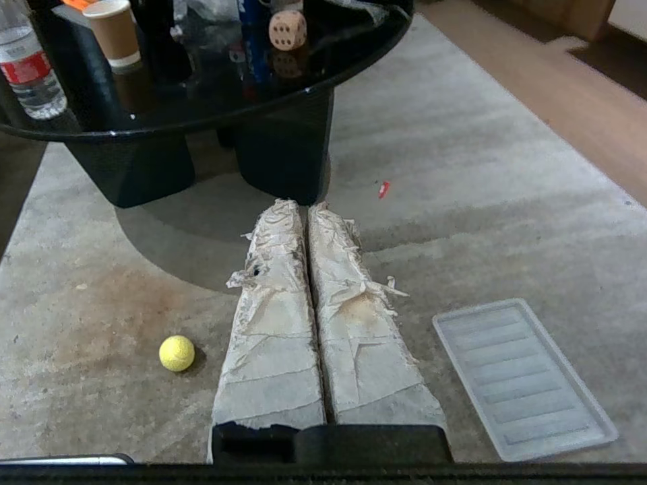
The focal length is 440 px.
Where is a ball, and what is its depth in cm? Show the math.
Location: (176, 352)
Endpoints: (167, 369), (187, 338)
Apparent span = √((187 − 167)² + (369 − 338)²) = 37 px
Physical span ≈ 6.7 cm
Distance = focal length × physical span ÷ apparent span = 440 × 6.7 ÷ 37 = 79.7 cm
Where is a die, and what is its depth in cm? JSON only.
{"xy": [288, 30], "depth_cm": 72.1}
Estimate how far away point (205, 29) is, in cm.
87.0
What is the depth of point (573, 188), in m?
1.04
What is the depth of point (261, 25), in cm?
84.5
